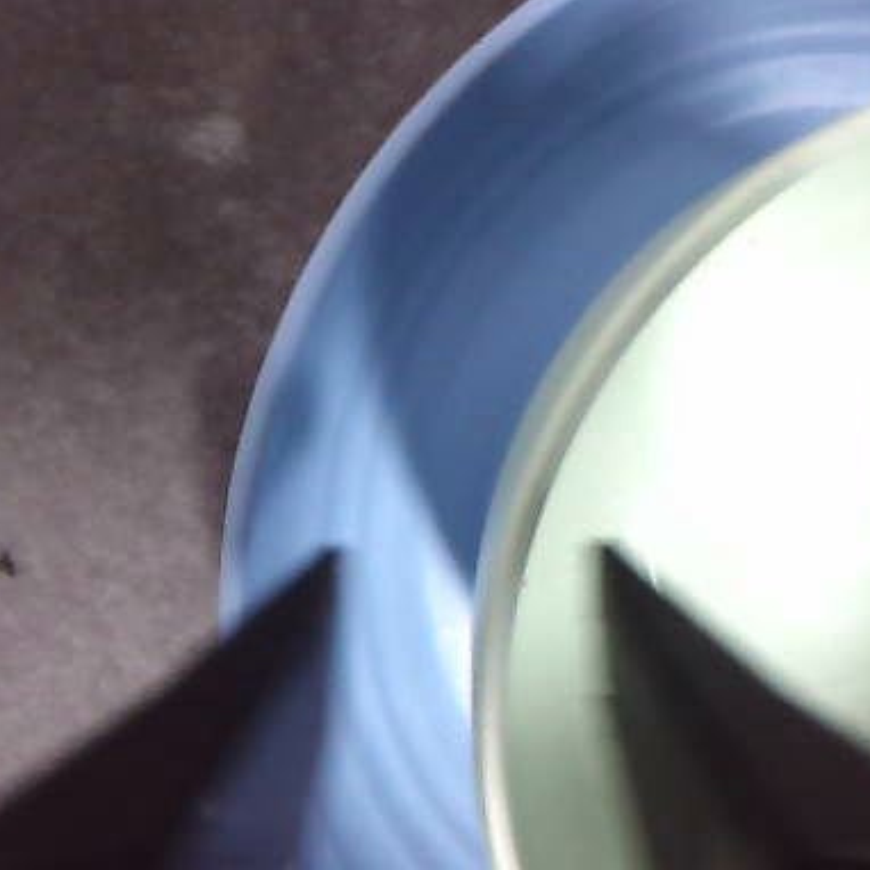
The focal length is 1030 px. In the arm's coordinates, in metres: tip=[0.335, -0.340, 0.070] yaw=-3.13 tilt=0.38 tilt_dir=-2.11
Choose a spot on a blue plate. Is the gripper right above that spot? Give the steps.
Blue plate: pixel (786, 3)
Where the gripper would land: (481, 573)
Offset right in the image: about 0.053 m
Offset up in the image: about 0.076 m
Image right, in the arm's axes = (cos(yaw), sin(yaw)) = (cos(-3.13), sin(-3.13)) = (-1.000, -0.012)
Image up, in the arm's axes = (-sin(yaw), cos(yaw)) = (0.012, -1.000)
Move = offset right * image right + offset up * image up = 0.053 * (-1.000, -0.012) + 0.076 * (0.012, -1.000) = (-0.052, -0.077) m
Target = tip + move = (0.335, -0.340) + (-0.052, -0.077) = (0.283, -0.417) m
Distance to move = sqrt((-0.052)^2 + (-0.077)^2) = 0.093 m
Lined up (within 0.02 m)? 0.093 >= 0.02, so no
